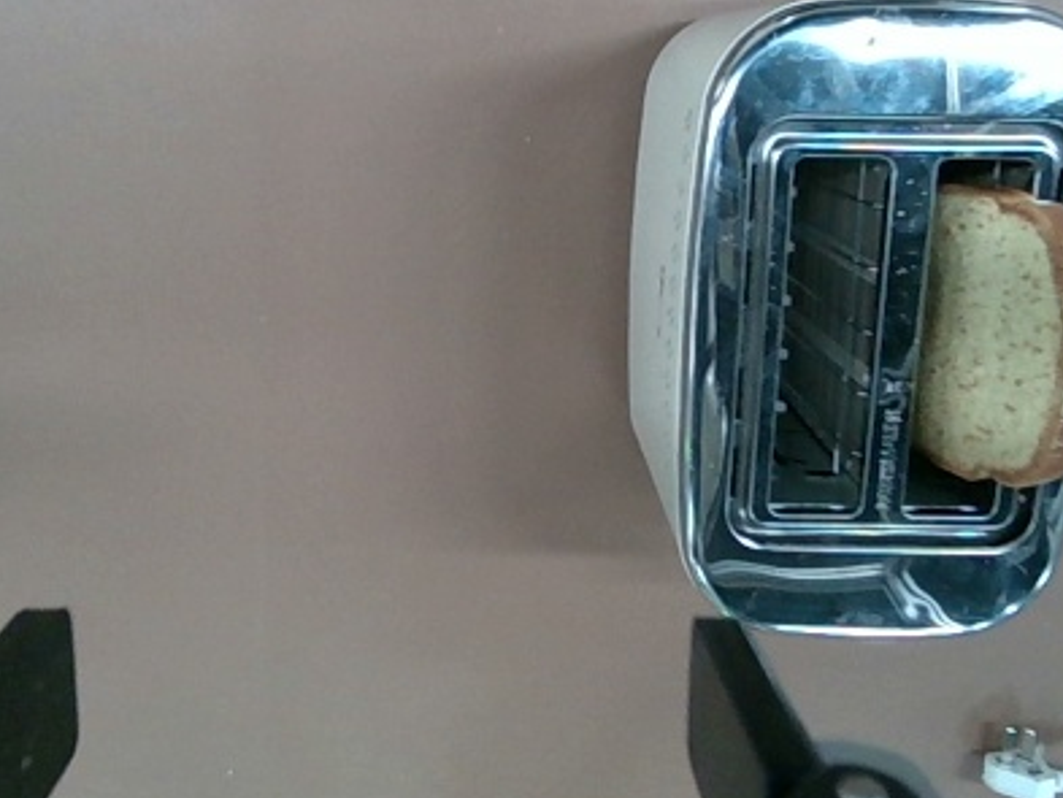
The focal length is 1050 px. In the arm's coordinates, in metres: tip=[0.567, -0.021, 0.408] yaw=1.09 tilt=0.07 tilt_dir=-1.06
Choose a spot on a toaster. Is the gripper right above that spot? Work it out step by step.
Toaster: pixel (807, 131)
Going straight down, the gripper lands at: (461, 239)
Offset right in the picture ≈ 0.129 m
Offset up in the picture ≈ 0.065 m
Picture right, in the arm's axes = (cos(yaw), sin(yaw)) = (cos(1.09), sin(1.09)) = (0.462, 0.887)
Picture up, in the arm's axes = (-sin(yaw), cos(yaw)) = (-0.887, 0.462)
Move = offset right × picture right + offset up × picture up = 0.129 × (0.462, 0.887) + 0.065 × (-0.887, 0.462) = (0.002, 0.144) m
New position = tip + move = (0.567, -0.021) + (0.002, 0.144) = (0.569, 0.123) m
Length of the move = √(0.002² + 0.144²) = 0.144 m
Lined up (within 0.02 m)? 0.144 ≥ 0.02, so no
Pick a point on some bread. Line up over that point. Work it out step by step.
Bread: pixel (1015, 307)
Going straight down, the gripper lands at: (461, 239)
Offset right in the picture ≈ 0.197 m
Offset up in the picture ≈ 0.006 m (measured parallel to the ground, though from here the point appears below the landing spot)
Picture right, in the arm's axes = (cos(yaw), sin(yaw)) = (cos(1.09), sin(1.09)) = (0.462, 0.887)
Picture up, in the arm's axes = (-sin(yaw), cos(yaw)) = (-0.887, 0.462)
Move = offset right × picture right + offset up × picture up = 0.197 × (0.462, 0.887) + 0.006 × (-0.887, 0.462) = (0.086, 0.178) m
New position = tip + move = (0.567, -0.021) + (0.086, 0.178) = (0.653, 0.157) m
Length of the move = √(0.086² + 0.178²) = 0.198 m
Lined up before the move (within 0.02 m)? 0.198 ≥ 0.02, so no
